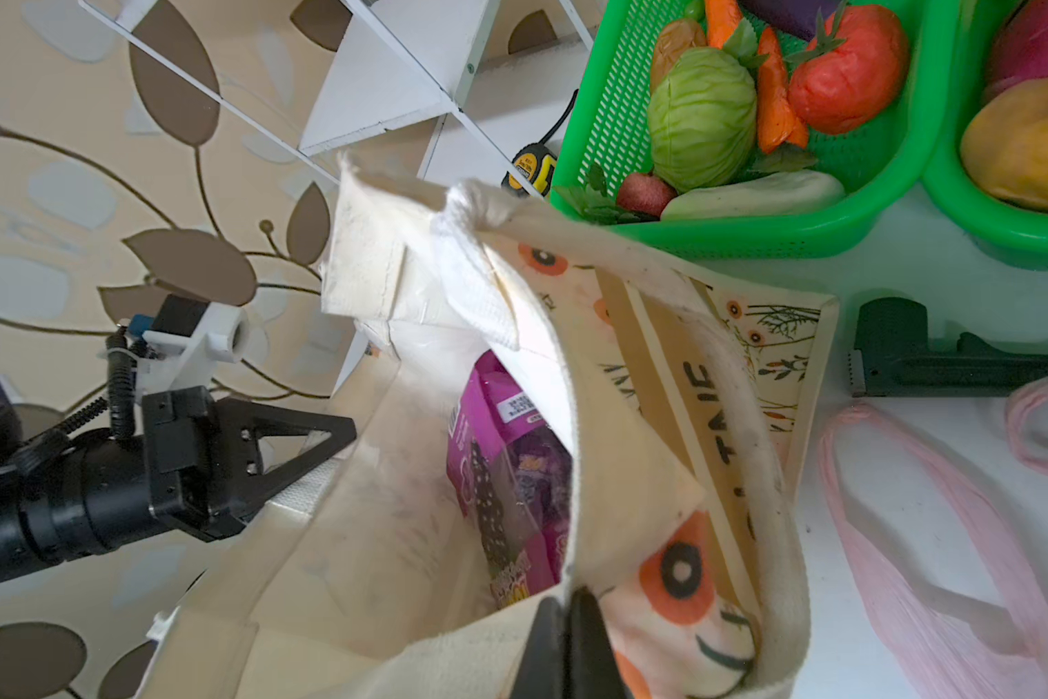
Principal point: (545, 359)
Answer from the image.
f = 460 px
Tell me the coordinates of the cabbage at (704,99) in the camera's frame of reference, where the axes are x right, y down, z forward, in inches.
Answer: [3.9, -6.8, 13.2]
